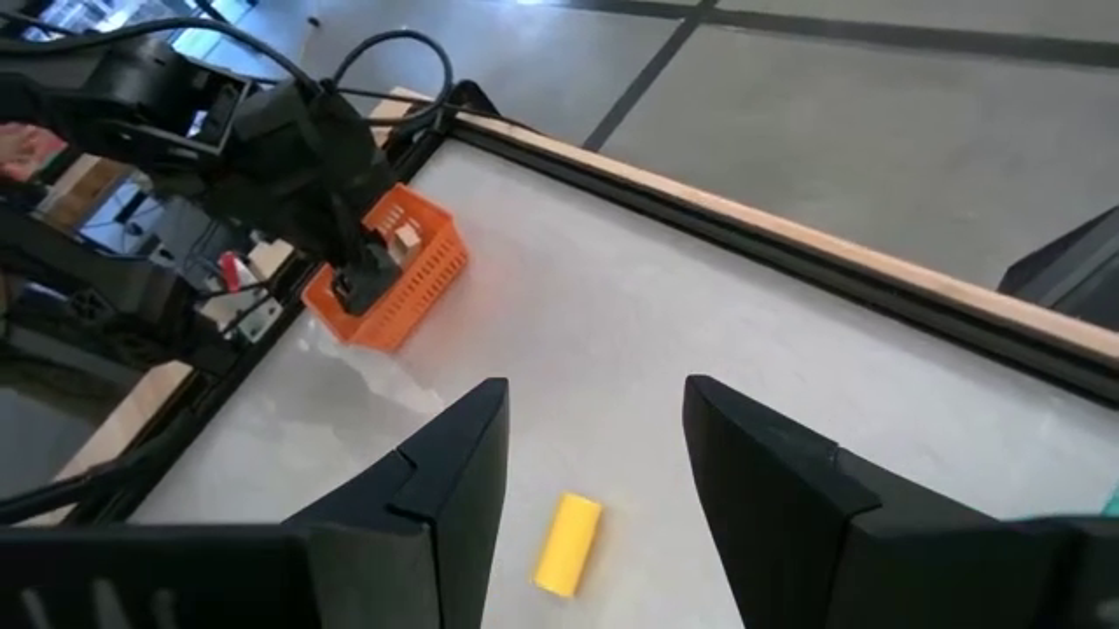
The longest measurement of the yellow block is around 6.4 centimetres.
In reality, the yellow block is 3.0 centimetres wide.
In camera coordinates, the yellow block has a depth of 37.7 centimetres.
